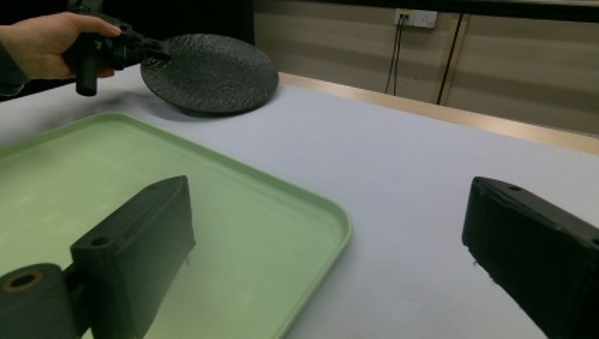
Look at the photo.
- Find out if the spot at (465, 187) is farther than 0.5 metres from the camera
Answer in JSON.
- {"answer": false}
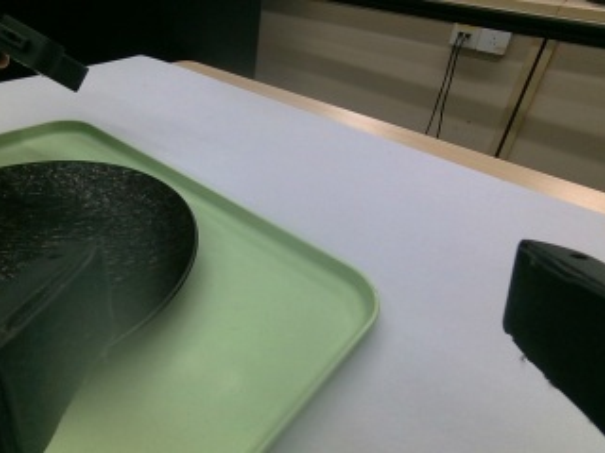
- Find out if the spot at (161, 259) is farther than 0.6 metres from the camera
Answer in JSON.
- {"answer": false}
